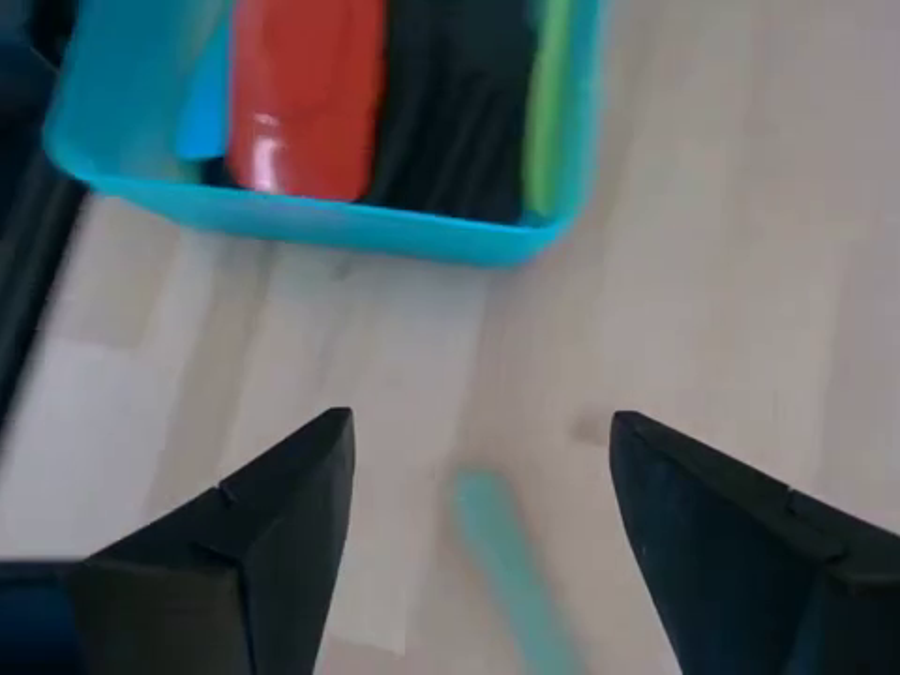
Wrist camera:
Tell the distance of the fingers tips to the green spatula. Report lengths in mm. Reply in plain English. Answer: About 156 millimetres straight-line.
Does the TCP fall short of the red turner after 390 millimetres along its heading? Answer: no
To point directly at the pale green handle, which way does the arm need to shift in the wrist camera view, upward or downward? Reply in plain English. Answer: Should be down.
